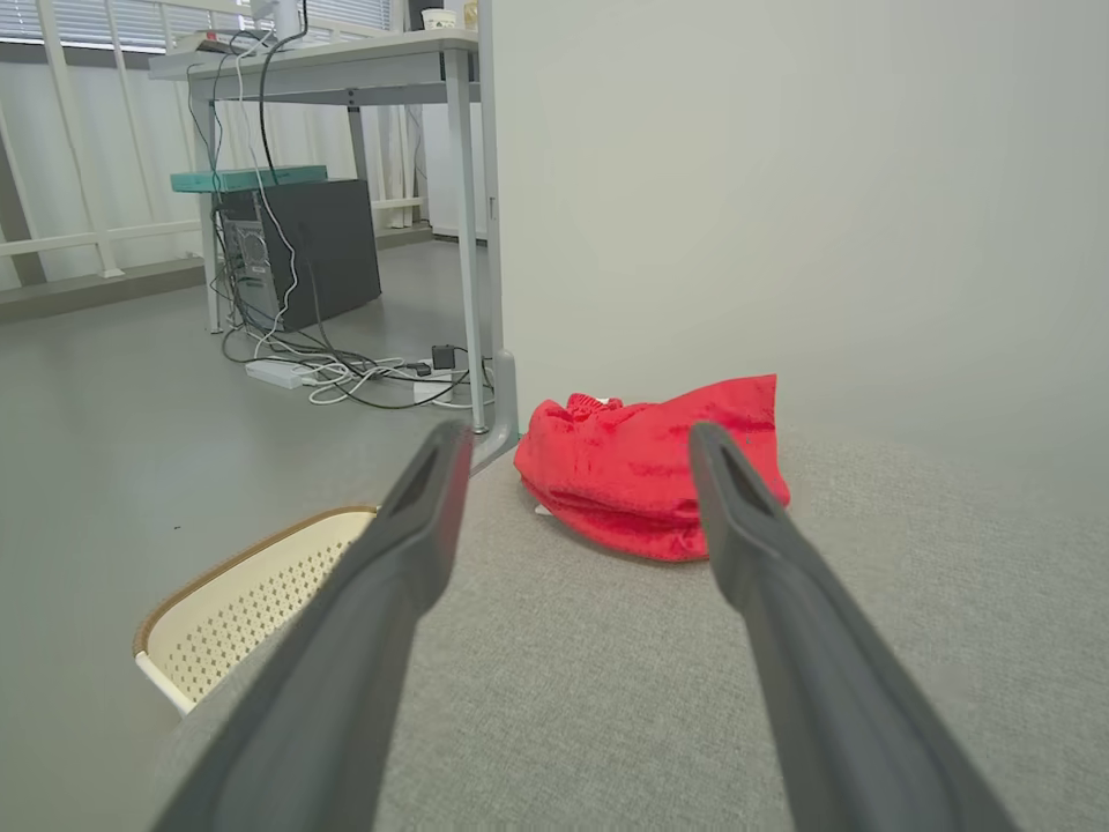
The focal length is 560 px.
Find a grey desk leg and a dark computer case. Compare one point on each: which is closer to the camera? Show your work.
Grey desk leg: at (456, 59), depth ≈ 96.2 cm
Dark computer case: at (324, 209), depth ≈ 187.2 cm
Depths: 96.2 < 187.2
Closer: grey desk leg
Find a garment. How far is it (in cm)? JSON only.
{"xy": [601, 452], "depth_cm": 36.7}
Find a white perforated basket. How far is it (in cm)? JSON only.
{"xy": [231, 608], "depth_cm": 64.1}
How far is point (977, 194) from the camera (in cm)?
61.9
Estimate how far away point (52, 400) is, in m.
1.489
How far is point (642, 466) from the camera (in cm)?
34.5
